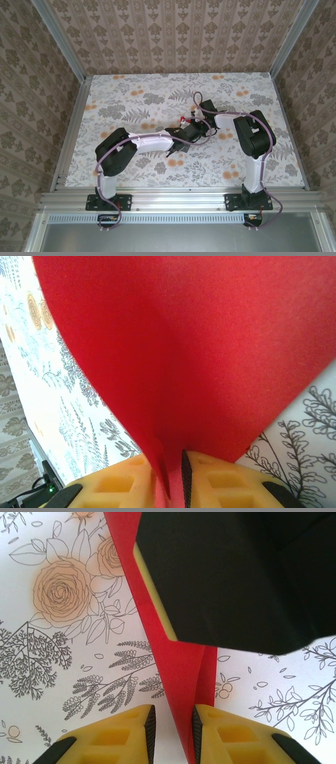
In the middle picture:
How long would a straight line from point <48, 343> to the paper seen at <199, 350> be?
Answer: 19.2 cm
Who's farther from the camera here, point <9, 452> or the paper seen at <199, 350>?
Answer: Point <9, 452>
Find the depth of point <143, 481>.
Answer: 6.4 cm
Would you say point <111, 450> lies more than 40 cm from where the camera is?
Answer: No
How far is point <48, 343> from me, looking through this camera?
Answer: 20.6 cm
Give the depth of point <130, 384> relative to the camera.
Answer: 8.6 cm
